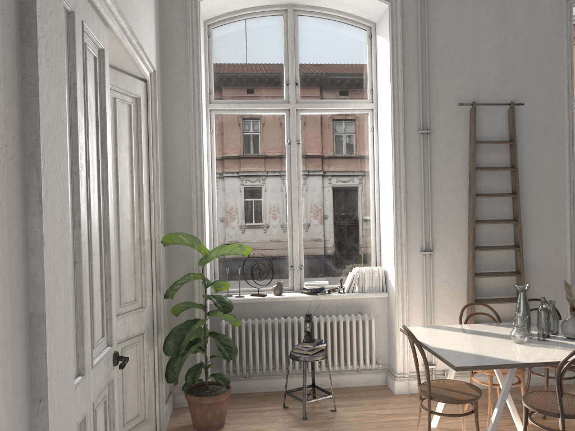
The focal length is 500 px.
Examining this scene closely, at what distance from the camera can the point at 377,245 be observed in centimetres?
524

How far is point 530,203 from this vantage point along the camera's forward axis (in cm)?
491

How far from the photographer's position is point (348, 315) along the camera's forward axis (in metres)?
5.03

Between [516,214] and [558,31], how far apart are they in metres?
1.87

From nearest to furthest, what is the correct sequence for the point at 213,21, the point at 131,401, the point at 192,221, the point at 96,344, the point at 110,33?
the point at 96,344 → the point at 110,33 → the point at 131,401 → the point at 192,221 → the point at 213,21

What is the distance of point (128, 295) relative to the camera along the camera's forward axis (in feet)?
11.9

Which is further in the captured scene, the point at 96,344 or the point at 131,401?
the point at 131,401

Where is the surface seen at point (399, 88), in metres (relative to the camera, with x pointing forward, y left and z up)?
(4.75, -1.07, 1.25)

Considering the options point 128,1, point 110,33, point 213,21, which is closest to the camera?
point 110,33

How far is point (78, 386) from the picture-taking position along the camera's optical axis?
2.12 m

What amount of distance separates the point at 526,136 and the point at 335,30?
221 centimetres

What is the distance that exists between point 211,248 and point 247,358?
1160mm

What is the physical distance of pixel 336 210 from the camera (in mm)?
5244

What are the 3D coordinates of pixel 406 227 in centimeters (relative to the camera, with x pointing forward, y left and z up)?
(479, -115, -7)

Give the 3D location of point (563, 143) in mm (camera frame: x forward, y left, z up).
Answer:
(4937, -2737, 752)

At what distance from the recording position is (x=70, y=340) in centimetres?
198

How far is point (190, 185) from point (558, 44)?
12.7 ft

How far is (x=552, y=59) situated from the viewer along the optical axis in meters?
4.92

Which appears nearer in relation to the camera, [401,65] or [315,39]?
[401,65]

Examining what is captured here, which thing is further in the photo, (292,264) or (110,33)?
(292,264)

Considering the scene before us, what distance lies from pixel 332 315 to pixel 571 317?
2071mm

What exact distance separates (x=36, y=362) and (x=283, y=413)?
3.15 meters

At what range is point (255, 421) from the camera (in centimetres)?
423
